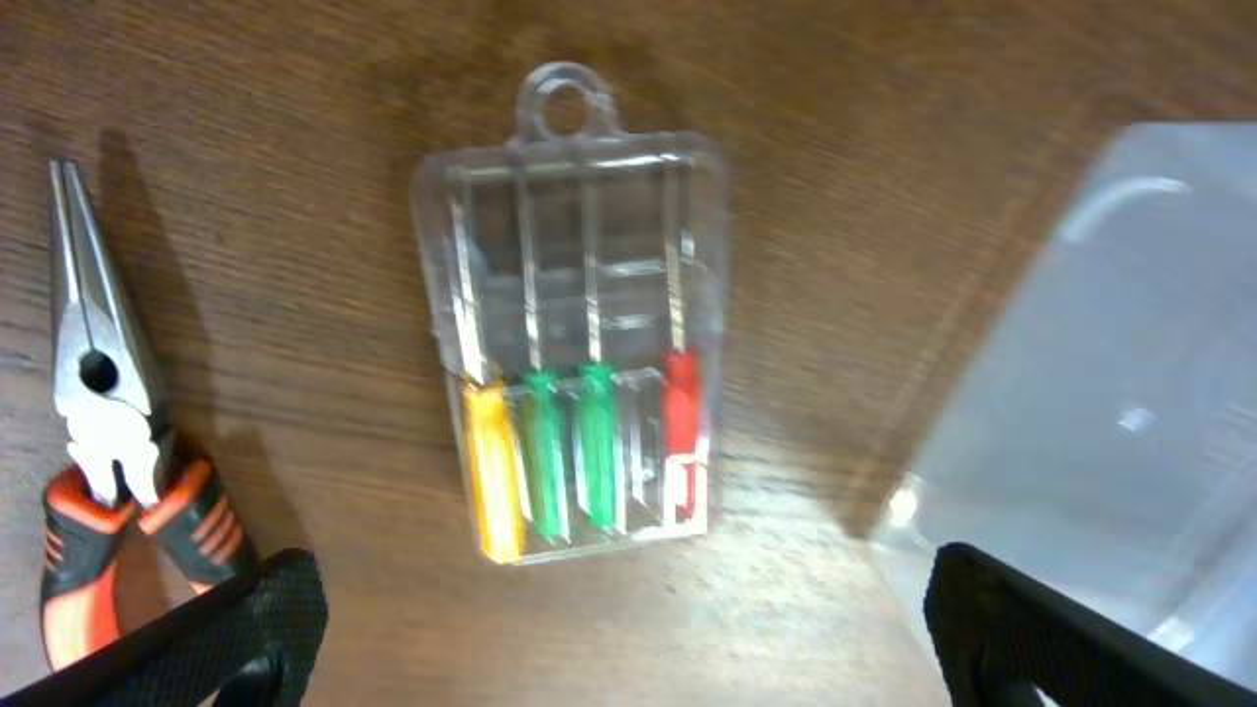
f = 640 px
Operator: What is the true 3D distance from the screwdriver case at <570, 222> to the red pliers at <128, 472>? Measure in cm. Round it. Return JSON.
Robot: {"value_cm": 12}
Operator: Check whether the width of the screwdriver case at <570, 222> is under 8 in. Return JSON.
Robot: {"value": true}
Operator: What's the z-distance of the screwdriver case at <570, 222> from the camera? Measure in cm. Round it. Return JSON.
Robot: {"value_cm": 17}
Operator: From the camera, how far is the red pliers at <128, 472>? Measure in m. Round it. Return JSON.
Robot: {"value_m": 0.15}
